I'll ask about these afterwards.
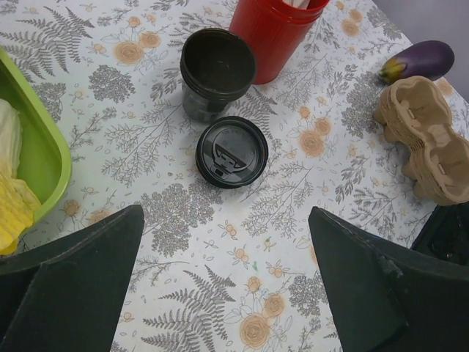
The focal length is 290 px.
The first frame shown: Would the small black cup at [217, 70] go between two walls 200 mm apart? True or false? true
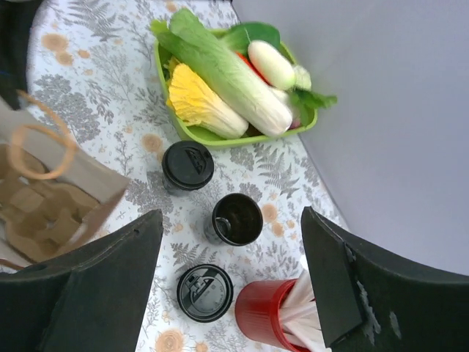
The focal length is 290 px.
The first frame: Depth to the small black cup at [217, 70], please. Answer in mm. 370
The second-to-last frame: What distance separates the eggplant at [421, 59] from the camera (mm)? 500
